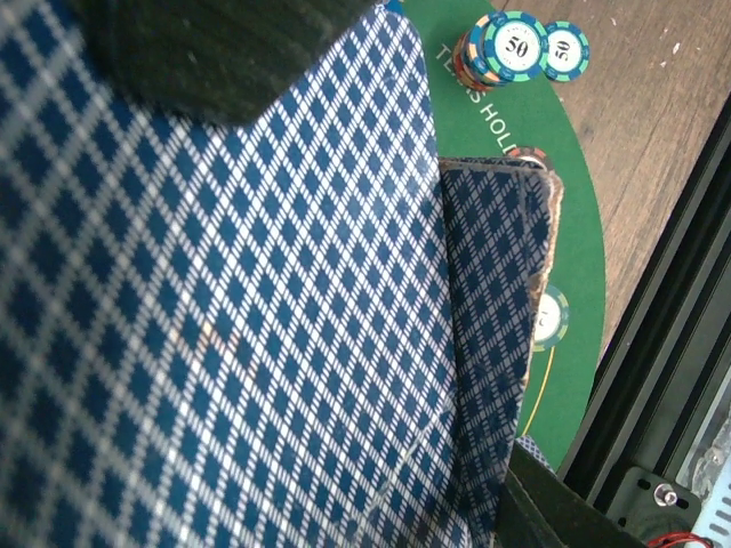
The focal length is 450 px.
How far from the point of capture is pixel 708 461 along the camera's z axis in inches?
12.92

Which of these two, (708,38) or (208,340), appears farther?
(708,38)

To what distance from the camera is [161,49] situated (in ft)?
0.114

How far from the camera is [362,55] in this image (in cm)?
6.1

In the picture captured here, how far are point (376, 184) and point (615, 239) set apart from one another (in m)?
0.304

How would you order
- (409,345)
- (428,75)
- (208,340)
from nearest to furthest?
(208,340), (409,345), (428,75)

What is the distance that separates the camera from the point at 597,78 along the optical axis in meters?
0.308

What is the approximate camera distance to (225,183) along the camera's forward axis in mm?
47

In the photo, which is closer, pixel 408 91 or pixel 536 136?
pixel 408 91

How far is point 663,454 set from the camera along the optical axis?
0.324 meters

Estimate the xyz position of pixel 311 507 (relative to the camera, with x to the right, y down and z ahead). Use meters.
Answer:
(-0.007, 0.028, 0.054)

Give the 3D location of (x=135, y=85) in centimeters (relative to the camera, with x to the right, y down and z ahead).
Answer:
(-2.0, -1.6, 3.7)

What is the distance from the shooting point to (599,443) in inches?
12.95

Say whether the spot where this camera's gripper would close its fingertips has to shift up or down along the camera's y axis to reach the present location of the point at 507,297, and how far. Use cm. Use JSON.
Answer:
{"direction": "up", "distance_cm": 3.2}

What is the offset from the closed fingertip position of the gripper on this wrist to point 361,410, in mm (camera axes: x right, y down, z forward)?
(-2, -17, -35)

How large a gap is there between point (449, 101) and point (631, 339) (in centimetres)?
22.3

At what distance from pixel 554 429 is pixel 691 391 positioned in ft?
0.371

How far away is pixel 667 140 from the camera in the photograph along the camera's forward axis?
1.043 feet

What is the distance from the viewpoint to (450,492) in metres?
0.071

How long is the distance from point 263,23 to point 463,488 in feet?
0.230

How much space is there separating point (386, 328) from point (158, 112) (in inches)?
1.52

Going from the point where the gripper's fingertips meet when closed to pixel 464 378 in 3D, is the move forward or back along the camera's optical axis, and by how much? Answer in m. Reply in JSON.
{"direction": "back", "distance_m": 0.024}

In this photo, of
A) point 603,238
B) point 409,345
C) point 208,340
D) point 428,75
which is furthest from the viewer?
point 603,238

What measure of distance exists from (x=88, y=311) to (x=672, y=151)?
382mm

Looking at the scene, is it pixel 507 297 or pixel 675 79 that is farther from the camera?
pixel 675 79

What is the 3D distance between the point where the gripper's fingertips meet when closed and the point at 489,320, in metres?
0.043

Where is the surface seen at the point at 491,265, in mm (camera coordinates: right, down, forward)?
(18, -2, 66)
